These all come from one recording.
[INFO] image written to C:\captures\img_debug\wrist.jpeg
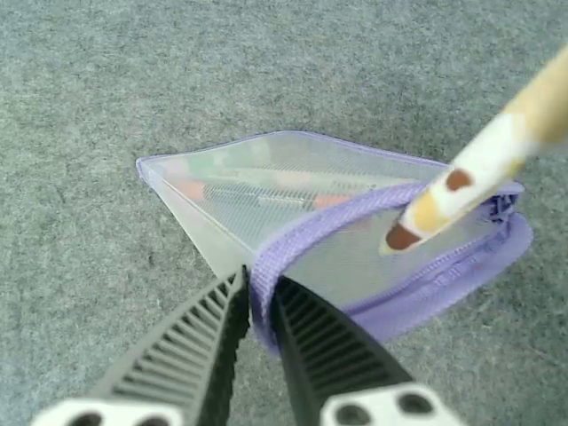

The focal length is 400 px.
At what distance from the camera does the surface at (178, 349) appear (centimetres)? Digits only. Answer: 9.3
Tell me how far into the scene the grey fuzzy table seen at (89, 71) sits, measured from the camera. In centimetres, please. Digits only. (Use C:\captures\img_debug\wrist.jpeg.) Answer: 31.4
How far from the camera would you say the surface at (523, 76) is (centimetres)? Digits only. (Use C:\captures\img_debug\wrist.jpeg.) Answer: 38.1
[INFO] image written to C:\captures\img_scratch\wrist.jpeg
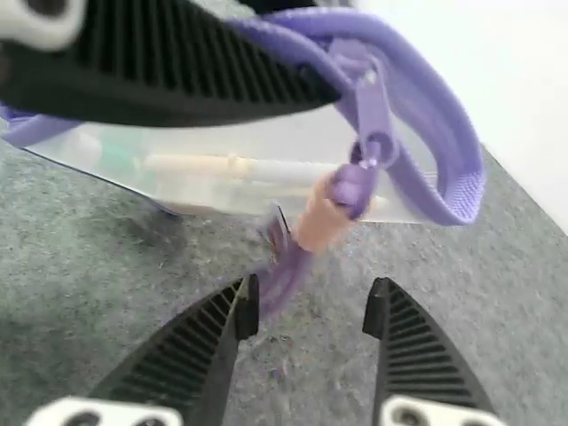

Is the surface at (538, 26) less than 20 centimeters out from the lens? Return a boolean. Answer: false
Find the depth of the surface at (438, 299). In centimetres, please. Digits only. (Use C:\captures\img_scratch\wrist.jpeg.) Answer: 33.1
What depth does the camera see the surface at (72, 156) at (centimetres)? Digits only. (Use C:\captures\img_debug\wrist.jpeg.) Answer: 29.6
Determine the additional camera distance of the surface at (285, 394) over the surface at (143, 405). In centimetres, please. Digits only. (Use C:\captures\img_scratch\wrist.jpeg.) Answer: 17.7
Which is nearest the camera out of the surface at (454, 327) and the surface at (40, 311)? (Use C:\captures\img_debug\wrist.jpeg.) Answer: surface at (40, 311)
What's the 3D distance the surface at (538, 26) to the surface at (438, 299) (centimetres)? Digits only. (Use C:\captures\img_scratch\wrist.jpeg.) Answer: 29.7
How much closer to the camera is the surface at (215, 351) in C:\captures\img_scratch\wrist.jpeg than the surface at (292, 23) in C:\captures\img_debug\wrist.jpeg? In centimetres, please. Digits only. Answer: 26.3
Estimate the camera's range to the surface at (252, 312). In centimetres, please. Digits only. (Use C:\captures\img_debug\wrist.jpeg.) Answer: 12.6
